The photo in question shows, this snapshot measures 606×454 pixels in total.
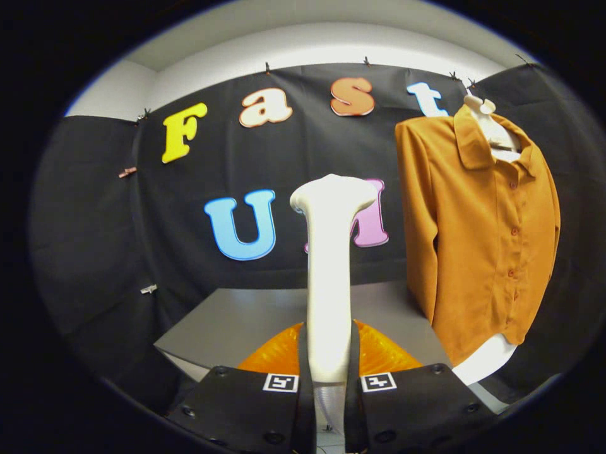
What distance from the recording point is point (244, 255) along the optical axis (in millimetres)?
885

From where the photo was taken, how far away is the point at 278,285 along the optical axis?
0.90 m

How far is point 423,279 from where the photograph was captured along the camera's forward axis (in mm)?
296

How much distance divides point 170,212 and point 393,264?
1.08 metres

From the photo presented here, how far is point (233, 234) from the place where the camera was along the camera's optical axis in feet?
2.85

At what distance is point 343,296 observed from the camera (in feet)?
0.41

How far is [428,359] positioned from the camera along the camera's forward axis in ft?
0.63

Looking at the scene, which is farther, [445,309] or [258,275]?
[258,275]

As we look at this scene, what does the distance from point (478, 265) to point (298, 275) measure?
72.7 cm

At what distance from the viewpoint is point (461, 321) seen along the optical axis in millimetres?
266

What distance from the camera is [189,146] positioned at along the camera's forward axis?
80.1 centimetres

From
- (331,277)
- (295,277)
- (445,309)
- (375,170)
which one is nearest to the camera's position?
(331,277)

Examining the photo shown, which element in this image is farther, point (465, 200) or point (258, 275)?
point (258, 275)

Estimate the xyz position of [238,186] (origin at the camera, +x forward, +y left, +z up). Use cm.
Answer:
(83.5, 27.8, 19.8)

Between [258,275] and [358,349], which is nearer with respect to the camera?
[358,349]

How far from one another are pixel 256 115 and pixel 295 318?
904 millimetres

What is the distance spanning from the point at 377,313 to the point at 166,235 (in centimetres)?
99.3

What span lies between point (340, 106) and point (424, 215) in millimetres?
762

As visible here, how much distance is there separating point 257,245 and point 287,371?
82.2 cm

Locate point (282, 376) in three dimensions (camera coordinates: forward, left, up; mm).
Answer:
(64, 12, -71)

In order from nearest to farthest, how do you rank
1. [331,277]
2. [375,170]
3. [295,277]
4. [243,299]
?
1. [331,277]
2. [243,299]
3. [375,170]
4. [295,277]

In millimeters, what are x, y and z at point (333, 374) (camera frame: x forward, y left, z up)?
(87, -14, -96)

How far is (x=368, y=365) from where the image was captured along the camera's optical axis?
74mm
